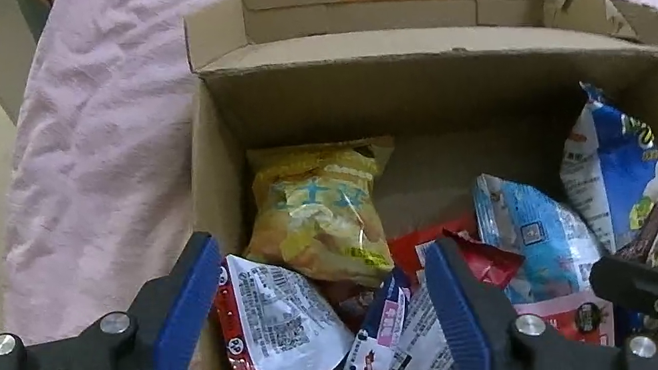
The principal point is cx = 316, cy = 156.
<question>Give the red-and-white packet's coordinates in the camera frame, in inches, with axes x forward, y left, z up.</question>
<answer>(5.9, 0.7, -3.3)</answer>
